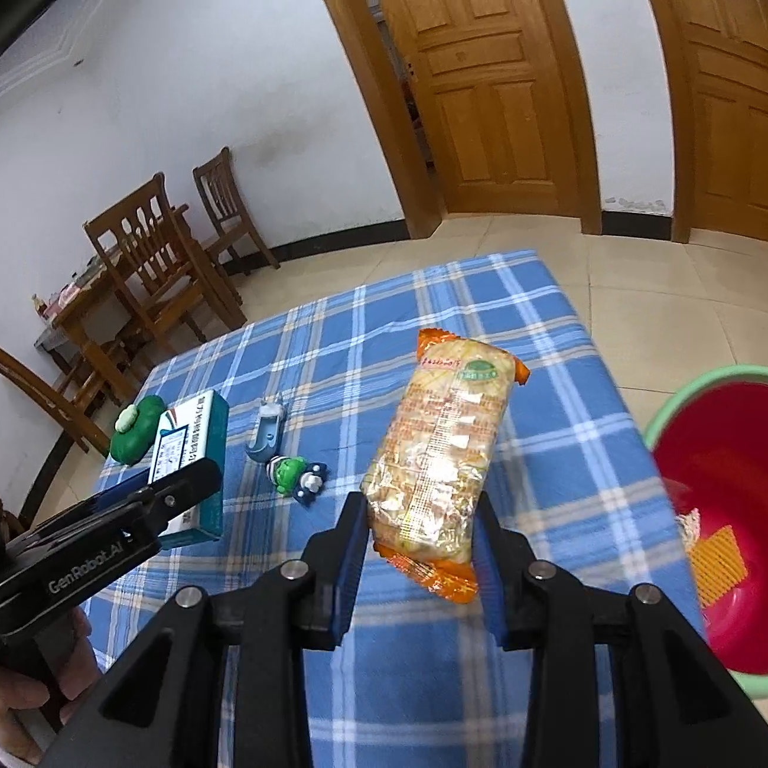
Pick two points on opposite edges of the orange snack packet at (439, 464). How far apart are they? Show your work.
Physical size ≈ 4.0 cm
Edge pixels: (378, 448), (486, 476)
Size in pixels = √((486 − 378)² + (476 − 448)²) = 112 px
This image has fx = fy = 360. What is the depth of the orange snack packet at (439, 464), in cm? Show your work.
Depth = focal length × physical size / size in pixels = 360 × 4.0 / 112 = 12.9 cm
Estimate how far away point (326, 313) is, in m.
0.382
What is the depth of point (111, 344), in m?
1.188
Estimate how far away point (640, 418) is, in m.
0.797
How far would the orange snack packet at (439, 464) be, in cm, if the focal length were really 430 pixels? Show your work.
Depth = focal length × physical size / size in pixels = 430 × 4.0 / 112 = 15.4 cm
